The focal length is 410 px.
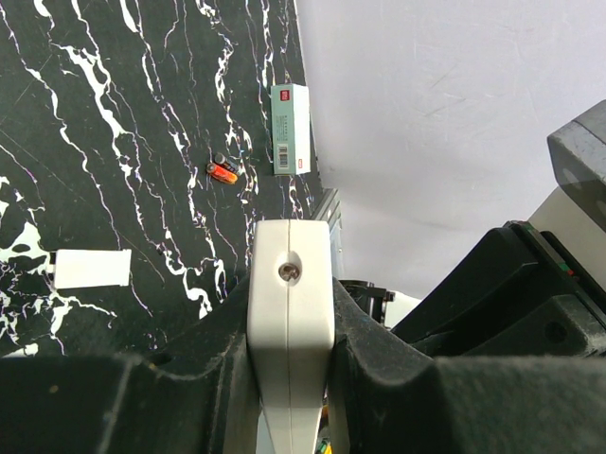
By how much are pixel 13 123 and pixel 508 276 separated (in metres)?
0.257

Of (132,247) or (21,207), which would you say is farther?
(132,247)

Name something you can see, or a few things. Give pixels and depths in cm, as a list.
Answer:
- white remote control (288, 250): 10.1 cm

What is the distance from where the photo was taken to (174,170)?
0.347m

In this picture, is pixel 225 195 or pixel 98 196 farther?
pixel 225 195

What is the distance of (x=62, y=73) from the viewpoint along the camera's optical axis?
0.798 ft

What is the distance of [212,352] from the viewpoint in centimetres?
7.8

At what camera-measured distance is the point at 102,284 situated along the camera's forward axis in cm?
27.9

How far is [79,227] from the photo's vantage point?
0.849ft

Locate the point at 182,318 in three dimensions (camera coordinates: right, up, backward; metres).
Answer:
(-0.109, -0.082, -0.367)

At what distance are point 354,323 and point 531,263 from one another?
0.108 metres

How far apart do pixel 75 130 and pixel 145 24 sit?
0.355 feet

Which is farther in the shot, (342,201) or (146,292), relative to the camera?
(342,201)

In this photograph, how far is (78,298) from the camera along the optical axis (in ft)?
0.857

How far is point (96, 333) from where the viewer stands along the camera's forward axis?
0.905 feet

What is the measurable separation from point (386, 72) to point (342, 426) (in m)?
0.649

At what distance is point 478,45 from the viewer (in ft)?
1.931

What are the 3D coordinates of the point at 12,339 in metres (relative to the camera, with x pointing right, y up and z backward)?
(-0.160, -0.062, -0.221)
